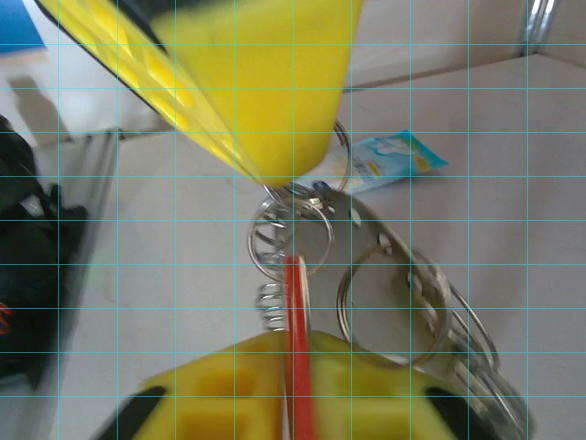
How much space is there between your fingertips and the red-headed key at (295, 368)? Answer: approx. 1.0 inches
